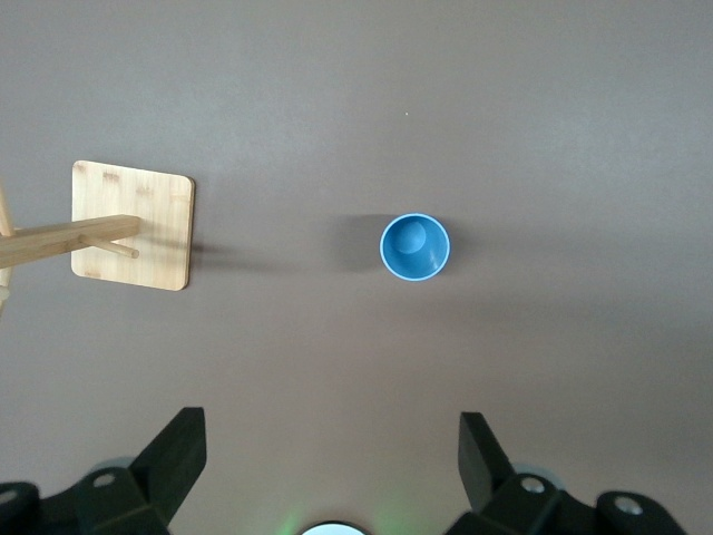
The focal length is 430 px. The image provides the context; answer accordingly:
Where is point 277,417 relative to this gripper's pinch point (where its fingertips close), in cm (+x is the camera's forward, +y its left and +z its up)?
(49.2, 11.5, -15.8)

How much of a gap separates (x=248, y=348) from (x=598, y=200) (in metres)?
0.534

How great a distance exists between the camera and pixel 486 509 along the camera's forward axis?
0.099 m

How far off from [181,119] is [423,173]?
331 mm

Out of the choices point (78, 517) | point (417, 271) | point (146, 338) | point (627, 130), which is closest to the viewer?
point (78, 517)

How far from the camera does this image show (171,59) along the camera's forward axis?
0.554 m

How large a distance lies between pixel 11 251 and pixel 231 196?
267 millimetres

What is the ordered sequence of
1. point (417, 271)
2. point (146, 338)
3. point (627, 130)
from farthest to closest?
point (146, 338)
point (627, 130)
point (417, 271)

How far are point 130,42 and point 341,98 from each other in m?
0.279

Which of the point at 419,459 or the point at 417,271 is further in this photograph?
the point at 419,459

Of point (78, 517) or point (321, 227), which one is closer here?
point (78, 517)

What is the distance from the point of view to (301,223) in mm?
596

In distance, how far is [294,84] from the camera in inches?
22.01

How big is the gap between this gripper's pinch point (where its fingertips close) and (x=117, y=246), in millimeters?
385

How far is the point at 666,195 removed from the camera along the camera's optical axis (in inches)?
22.96

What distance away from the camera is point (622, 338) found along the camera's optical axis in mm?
625

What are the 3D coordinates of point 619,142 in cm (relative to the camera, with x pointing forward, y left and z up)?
(57.0, -34.6, 17.3)

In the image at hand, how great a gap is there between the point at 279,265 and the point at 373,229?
0.467ft

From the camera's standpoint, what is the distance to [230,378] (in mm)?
644

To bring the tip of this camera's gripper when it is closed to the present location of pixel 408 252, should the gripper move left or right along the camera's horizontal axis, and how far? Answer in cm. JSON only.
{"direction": "right", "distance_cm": 7.7}

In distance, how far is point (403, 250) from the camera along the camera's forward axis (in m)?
0.600

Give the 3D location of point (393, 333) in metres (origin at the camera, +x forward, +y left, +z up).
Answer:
(0.627, -0.049, -0.089)

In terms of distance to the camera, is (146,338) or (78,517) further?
(146,338)

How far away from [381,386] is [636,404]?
386 mm

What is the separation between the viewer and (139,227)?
0.590 meters

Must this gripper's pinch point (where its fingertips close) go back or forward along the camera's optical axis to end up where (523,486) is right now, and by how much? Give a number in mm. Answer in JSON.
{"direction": "back", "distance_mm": 58}

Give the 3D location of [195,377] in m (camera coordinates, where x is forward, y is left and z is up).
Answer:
(0.644, 0.246, -0.157)
